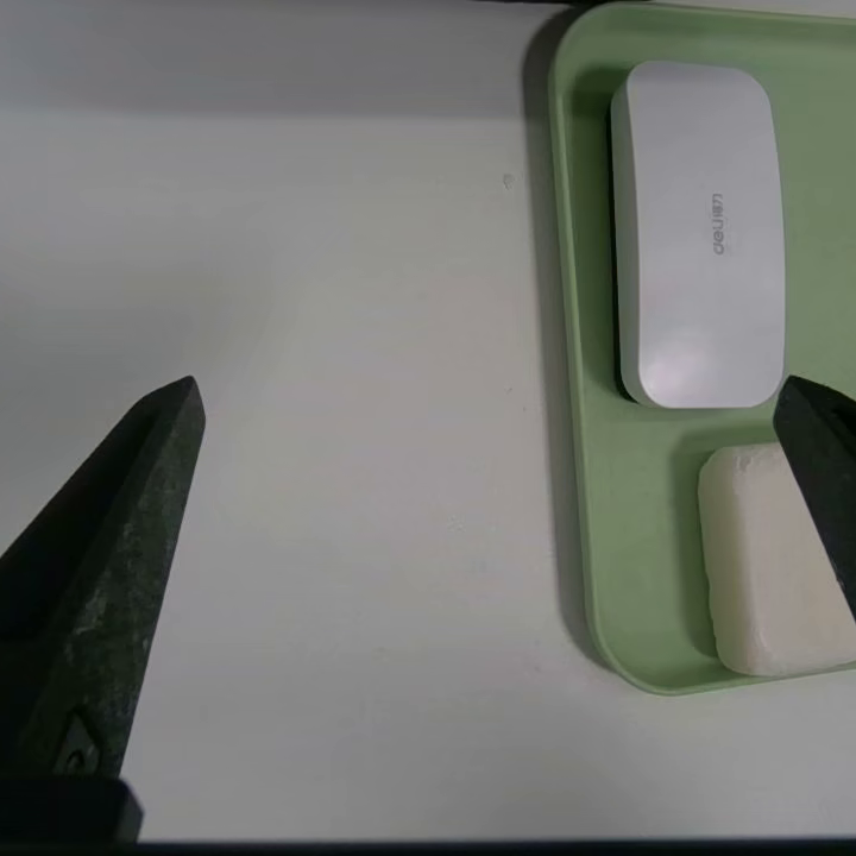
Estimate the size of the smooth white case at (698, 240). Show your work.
Physical size: about 12.9 cm
Opposite edges: (693, 64), (704, 406)
Size in pixels = sqrt((704 - 693)^2 + (406 - 64)^2) = 342 px
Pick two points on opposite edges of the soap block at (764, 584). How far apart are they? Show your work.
Physical size: about 8.5 cm
Opposite edges: (712, 456), (801, 673)
Size in pixels = sqrt((801 - 712)^2 + (673 - 456)^2) = 235 px
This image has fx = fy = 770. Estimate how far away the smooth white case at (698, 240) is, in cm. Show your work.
Distance from the camera = focal length * physical size / size in pixels = 770 * 12.9 / 342 = 29.0 cm
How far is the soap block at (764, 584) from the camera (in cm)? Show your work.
Distance from the camera = focal length * physical size / size in pixels = 770 * 8.5 / 235 = 27.9 cm
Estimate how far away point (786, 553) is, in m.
0.28
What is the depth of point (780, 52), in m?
0.33
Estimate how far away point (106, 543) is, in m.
0.09
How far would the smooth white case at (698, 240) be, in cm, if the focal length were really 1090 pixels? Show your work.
Distance from the camera = focal length * physical size / size in pixels = 1090 * 12.9 / 342 = 41.1 cm
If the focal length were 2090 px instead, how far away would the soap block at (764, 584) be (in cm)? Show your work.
Distance from the camera = focal length * physical size / size in pixels = 2090 * 8.5 / 235 = 75.6 cm
